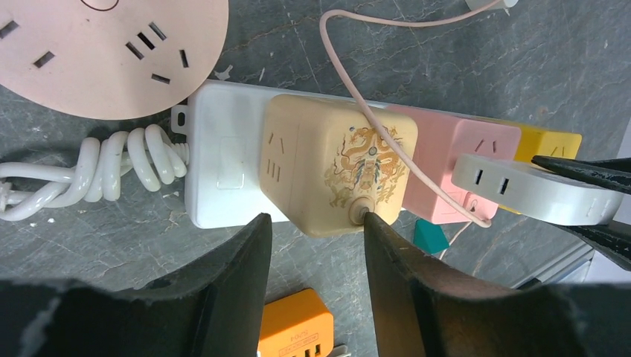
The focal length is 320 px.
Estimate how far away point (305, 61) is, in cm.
20.3
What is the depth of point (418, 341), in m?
0.065
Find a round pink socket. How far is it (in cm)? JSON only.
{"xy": [106, 59], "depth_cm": 13.0}
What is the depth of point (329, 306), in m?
0.295
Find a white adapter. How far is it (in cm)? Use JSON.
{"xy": [555, 198], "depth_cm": 13.4}
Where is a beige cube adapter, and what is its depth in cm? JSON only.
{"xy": [334, 172], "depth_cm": 13.0}
